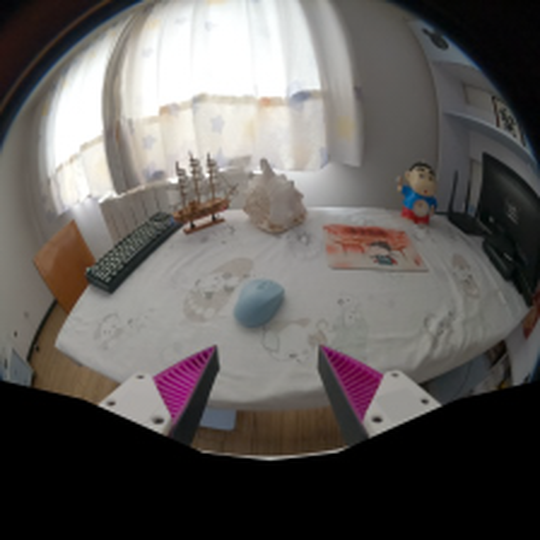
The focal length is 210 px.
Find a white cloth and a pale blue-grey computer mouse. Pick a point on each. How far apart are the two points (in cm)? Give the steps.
White cloth: pixel (182, 300), depth ≈ 37.6 cm
Pale blue-grey computer mouse: pixel (259, 300), depth ≈ 32.8 cm
Gap in the image plane ≈ 15.1 cm
Depth gap = 37.6 − 32.8 = 4.8 cm
Distance = √(gap in the image plane² + depth gap²) = √(15.1² + 4.8²) = 15.8 cm
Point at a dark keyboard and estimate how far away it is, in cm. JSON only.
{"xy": [109, 273], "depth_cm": 38.6}
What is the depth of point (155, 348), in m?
0.289
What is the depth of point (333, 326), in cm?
31.9
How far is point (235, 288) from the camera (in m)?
0.400
